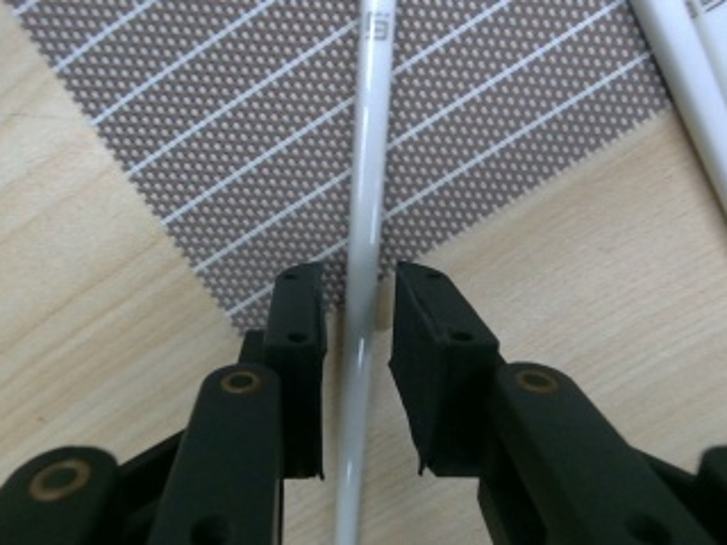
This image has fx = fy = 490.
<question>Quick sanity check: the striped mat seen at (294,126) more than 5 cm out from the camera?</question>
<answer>Yes.</answer>
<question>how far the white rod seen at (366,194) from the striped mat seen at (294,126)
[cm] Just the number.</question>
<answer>2.2</answer>
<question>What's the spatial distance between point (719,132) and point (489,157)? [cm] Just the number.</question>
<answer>4.8</answer>
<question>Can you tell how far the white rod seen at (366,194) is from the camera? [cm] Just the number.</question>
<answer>10.2</answer>
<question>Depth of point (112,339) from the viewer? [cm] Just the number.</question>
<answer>11.2</answer>
